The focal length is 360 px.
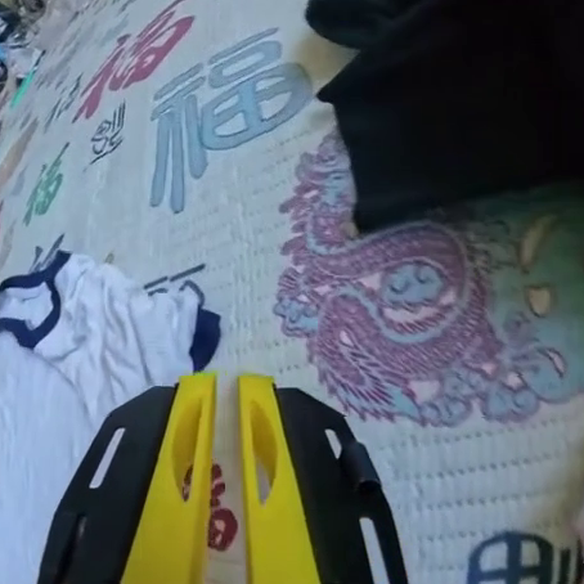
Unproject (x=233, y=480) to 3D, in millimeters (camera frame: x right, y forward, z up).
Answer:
(-28, 164, -94)

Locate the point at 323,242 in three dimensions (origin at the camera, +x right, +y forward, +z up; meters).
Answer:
(0.016, 0.189, 0.025)

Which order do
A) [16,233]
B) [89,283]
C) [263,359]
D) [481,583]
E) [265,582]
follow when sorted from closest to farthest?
[265,582]
[481,583]
[263,359]
[89,283]
[16,233]

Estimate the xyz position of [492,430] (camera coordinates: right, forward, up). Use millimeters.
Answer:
(83, 130, -50)

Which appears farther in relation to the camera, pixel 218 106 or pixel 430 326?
pixel 218 106

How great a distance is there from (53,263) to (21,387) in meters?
0.13

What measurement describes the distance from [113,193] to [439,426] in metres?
0.30

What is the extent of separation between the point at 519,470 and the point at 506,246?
0.307 ft

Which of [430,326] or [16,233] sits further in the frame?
[16,233]

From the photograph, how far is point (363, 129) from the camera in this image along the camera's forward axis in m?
0.19

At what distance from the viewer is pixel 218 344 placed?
0.20 meters

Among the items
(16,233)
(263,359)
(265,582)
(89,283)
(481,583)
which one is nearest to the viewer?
(265,582)

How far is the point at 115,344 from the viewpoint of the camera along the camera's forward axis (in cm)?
21.3

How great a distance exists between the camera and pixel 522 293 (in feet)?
0.47

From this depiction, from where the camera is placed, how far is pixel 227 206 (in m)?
0.23

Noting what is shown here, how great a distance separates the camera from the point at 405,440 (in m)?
0.14

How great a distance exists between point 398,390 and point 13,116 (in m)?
1.15

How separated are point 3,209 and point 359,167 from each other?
2.011 feet

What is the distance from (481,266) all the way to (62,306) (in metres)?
0.29

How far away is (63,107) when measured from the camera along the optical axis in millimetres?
487

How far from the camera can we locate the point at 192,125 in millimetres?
274

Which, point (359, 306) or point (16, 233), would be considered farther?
point (16, 233)

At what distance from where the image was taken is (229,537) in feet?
0.50
